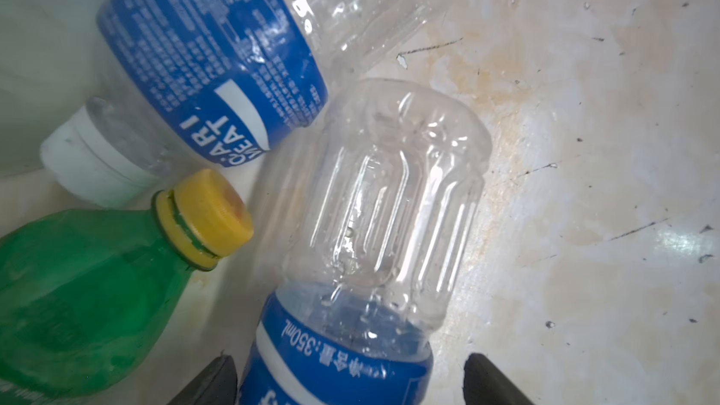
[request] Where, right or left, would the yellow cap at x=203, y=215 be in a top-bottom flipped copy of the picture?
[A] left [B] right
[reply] A
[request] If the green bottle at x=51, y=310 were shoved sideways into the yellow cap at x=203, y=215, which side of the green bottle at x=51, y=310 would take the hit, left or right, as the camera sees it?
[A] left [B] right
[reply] B
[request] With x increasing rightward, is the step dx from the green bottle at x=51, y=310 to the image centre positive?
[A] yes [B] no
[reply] A
